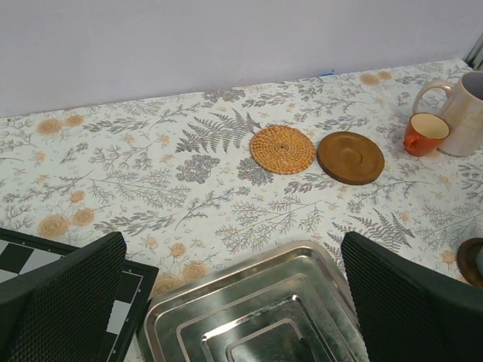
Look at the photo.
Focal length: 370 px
**Question:** Estimate the woven coaster near 281,148's real width, not how big it looks in the image. Measure in meters.
**Answer:** 0.107m

**Question:** the smooth brown coaster near 350,157, width
Measure in meters.
**Answer:** 0.110m

**Question:** Please report the distance between the lens and the small orange mug near 423,133. Measure in meters.
**Answer:** 0.590m

**Question:** Quick check: how far is the beige mug near 474,109 from the smooth brown coaster near 350,157? Measure in meters.
**Answer:** 0.194m

**Question:** Please give distance of the small orange mug near 423,133 from the woven coaster near 281,148. Measure in meters.
**Answer:** 0.229m

